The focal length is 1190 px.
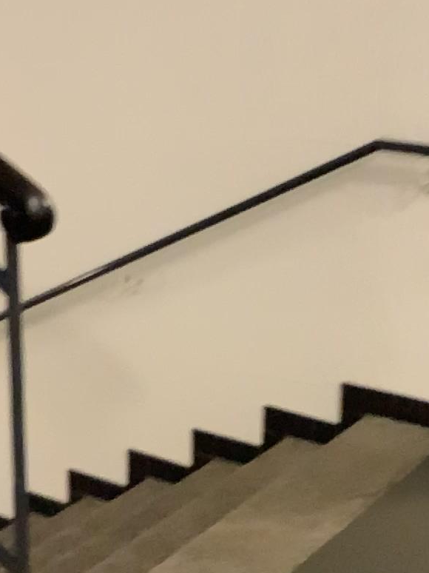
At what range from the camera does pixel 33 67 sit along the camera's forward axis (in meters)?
4.30

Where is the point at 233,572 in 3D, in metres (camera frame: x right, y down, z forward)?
(0.05, 0.70, 2.87)

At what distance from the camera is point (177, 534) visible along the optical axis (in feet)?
10.6

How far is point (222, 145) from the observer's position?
394cm

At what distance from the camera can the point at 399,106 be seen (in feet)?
11.7

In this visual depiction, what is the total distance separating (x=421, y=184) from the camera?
11.8 feet

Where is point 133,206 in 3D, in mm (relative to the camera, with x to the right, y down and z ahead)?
(-283, -277, 4195)

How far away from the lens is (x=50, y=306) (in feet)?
14.7

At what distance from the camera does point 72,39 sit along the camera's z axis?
4.18 m

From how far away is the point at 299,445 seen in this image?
3.75 m

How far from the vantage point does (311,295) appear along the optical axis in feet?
12.8

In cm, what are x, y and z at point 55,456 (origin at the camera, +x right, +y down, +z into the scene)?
(-62, 66, 459)
